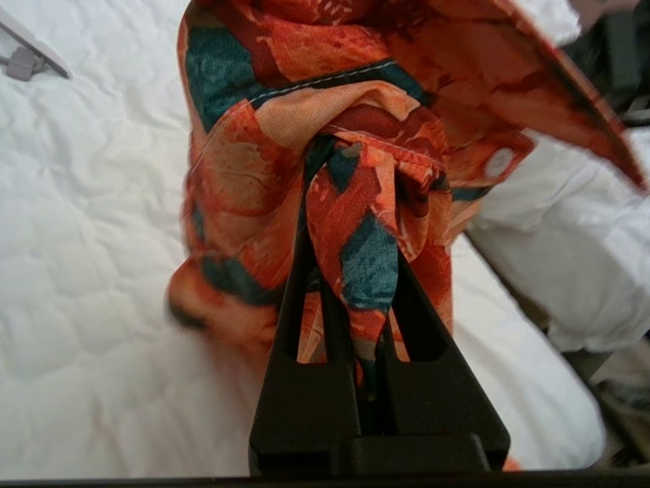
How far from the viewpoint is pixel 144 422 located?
1.318 ft

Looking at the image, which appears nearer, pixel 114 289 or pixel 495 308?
pixel 114 289

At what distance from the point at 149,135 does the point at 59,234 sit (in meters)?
0.20

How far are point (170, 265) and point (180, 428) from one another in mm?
183

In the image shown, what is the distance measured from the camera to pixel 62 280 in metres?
0.45

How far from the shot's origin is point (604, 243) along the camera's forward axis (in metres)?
1.05

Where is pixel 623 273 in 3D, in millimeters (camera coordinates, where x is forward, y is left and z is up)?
(1043, -690, -68)

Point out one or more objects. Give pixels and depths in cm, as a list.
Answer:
- grey bar [18,34]: 65.8 cm

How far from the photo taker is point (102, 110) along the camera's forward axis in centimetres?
63.6

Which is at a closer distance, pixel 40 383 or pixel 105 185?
pixel 40 383

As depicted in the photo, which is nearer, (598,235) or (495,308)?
(495,308)

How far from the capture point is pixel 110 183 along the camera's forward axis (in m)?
0.55

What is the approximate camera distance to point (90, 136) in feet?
1.91

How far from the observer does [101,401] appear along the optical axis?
0.40m

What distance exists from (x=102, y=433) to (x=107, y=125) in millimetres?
424

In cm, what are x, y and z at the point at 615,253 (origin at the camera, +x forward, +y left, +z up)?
(104.6, -67.1, -2.3)

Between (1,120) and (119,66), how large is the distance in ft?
0.70

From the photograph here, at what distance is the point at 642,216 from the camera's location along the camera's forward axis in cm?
111.6
